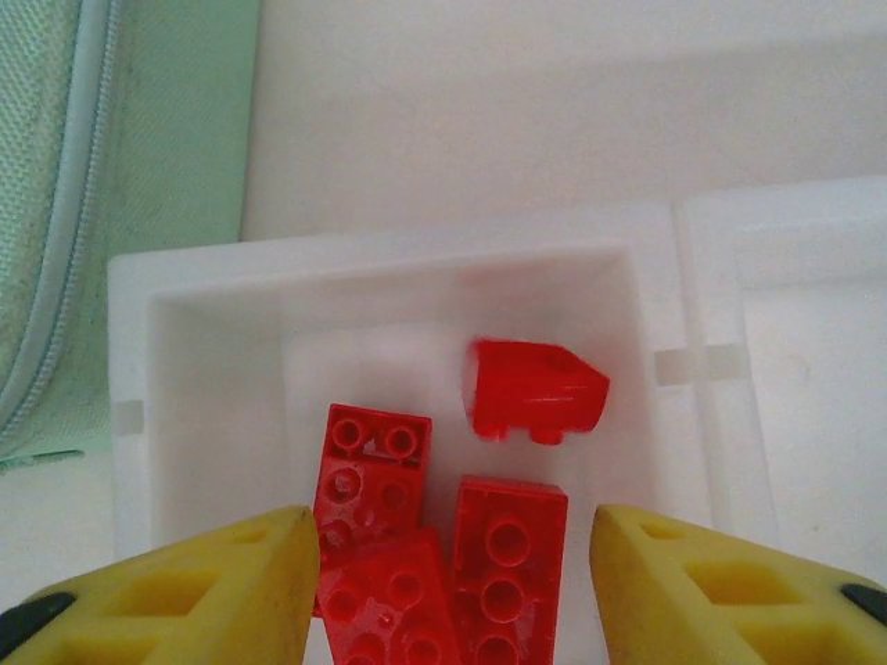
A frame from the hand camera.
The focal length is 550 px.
Mirror the photo across its vertical centre line. From the mint-green pouch, which way is the small square red plastic brick located at (385,601) now, right or left? -> Left
Measured horizontally, which side edge of the photo is a shorter distance from the mint-green pouch: right or left? -> Left
